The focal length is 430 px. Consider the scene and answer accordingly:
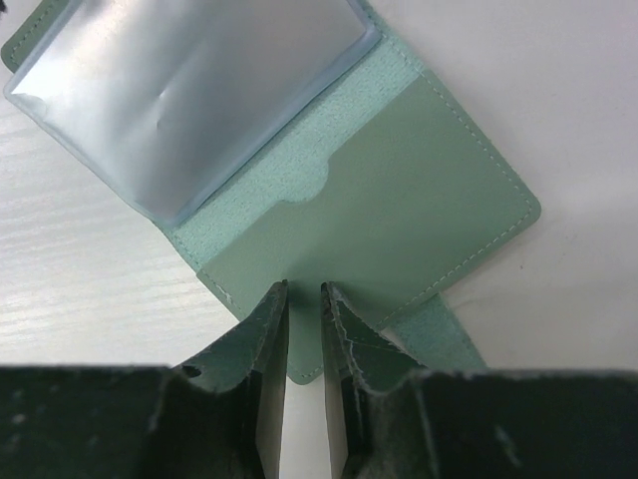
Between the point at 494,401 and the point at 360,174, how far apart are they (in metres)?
0.115

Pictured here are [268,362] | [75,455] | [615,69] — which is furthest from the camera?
[615,69]

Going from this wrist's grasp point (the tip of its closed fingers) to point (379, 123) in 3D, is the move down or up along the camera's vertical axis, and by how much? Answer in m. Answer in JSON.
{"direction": "up", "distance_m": 0.055}

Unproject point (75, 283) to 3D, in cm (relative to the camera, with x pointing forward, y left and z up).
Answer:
(16.5, 9.5, -1.7)

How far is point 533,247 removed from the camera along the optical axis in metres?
0.147

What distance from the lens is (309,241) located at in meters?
0.148

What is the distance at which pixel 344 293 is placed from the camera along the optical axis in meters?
0.149

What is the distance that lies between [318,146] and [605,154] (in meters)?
0.092

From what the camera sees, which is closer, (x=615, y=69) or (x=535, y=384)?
(x=535, y=384)

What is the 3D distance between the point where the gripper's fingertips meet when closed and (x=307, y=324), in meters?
0.014

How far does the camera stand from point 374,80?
137 mm

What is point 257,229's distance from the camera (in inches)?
5.86

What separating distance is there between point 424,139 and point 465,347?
0.074 meters

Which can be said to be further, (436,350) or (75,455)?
(436,350)

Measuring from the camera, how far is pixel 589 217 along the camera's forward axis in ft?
0.471

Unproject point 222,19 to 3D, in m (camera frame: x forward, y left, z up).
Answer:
(0.130, 0.029, 0.067)

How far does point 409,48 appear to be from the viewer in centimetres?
13.6

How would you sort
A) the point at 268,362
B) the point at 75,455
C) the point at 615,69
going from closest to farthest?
the point at 75,455 < the point at 268,362 < the point at 615,69

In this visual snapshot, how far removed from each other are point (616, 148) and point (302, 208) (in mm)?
103

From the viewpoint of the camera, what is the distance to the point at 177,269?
16.0 cm

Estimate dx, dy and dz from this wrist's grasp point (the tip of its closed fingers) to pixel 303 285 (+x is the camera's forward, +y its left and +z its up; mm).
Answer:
(1, 0, 1)

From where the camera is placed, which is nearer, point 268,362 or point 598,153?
point 268,362

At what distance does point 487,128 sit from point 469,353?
0.078m

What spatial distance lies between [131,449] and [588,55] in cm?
16.0

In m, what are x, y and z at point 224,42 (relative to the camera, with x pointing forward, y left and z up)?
(0.132, 0.029, 0.061)

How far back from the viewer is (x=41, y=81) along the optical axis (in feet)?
0.450

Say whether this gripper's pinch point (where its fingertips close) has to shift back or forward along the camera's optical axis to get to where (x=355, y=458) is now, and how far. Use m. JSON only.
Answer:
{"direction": "back", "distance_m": 0.089}
